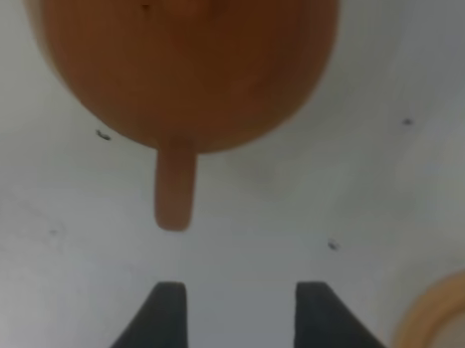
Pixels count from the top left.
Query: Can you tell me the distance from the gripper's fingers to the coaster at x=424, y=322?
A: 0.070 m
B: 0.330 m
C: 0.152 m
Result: C: 0.152 m
